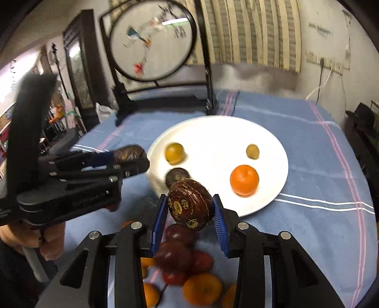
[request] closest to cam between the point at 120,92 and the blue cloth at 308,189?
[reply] The blue cloth at 308,189.
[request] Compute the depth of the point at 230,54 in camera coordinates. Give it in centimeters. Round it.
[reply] 74 centimeters.
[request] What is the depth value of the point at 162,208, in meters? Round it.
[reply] 0.10 meters.
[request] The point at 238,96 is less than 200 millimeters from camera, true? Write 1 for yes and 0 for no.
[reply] 0
